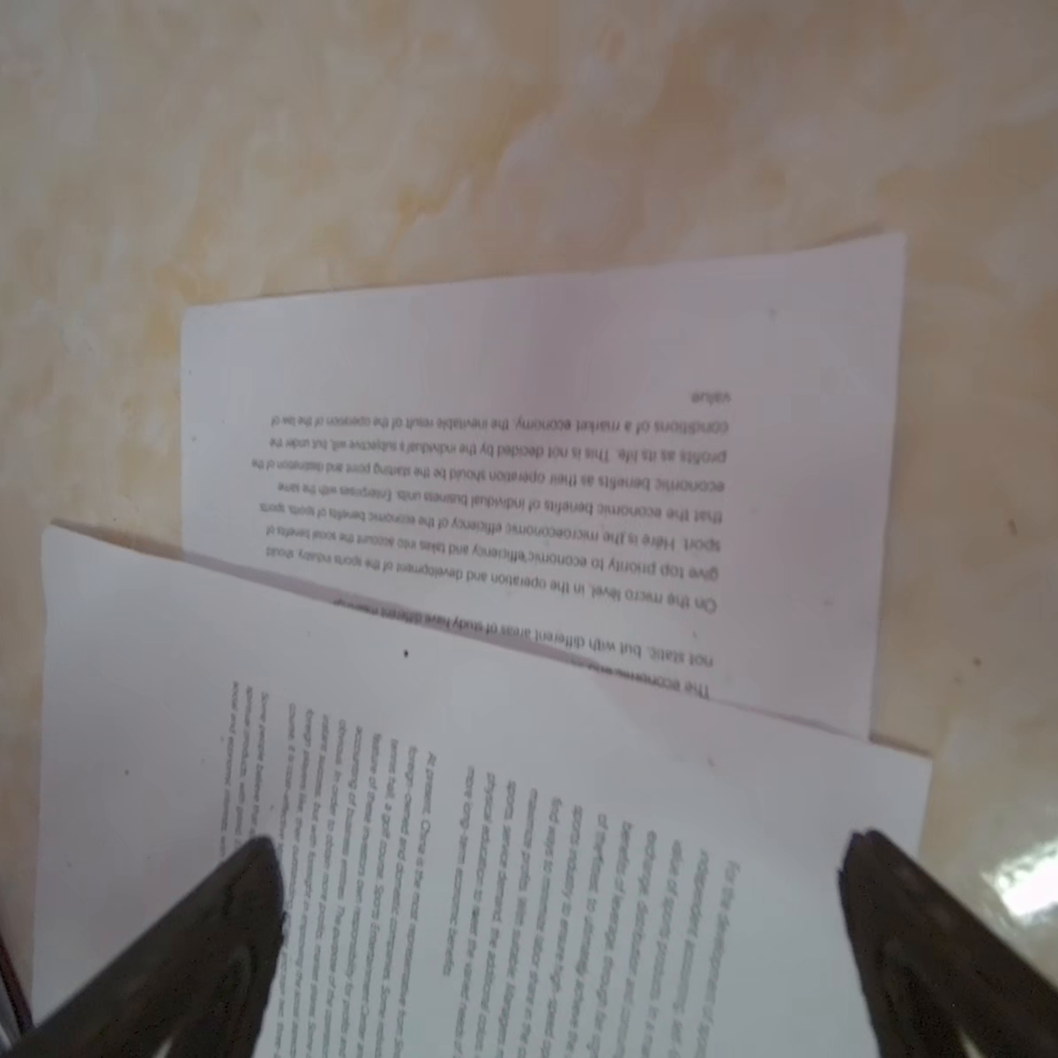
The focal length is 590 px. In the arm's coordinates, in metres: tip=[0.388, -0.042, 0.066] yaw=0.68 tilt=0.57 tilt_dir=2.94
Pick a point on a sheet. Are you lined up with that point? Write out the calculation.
Sheet: pixel (580, 468)
Spot straight below the gripper: (639, 741)
Error right in the picture ≈ -0.016 m
Error up in the picture ≈ 0.063 m
Picture right, in the arm's axes = (cos(yaw), sin(yaw)) = (cos(0.68), sin(0.68)) = (0.778, 0.629)
Picture up, in the arm's axes = (-sin(yaw), cos(yaw)) = (-0.629, 0.778)
Move = error right × picture right + error up × picture up = -0.016 × (0.778, 0.629) + 0.063 × (-0.629, 0.778) = (-0.052, 0.039) m
New position = tip + move = (0.388, -0.042) + (-0.052, 0.039) = (0.336, -0.003) m
Distance to move = √((-0.052)² + 0.039²) = 0.065 m
Lined up (within 0.02 m)? 0.065 ≥ 0.02, so no
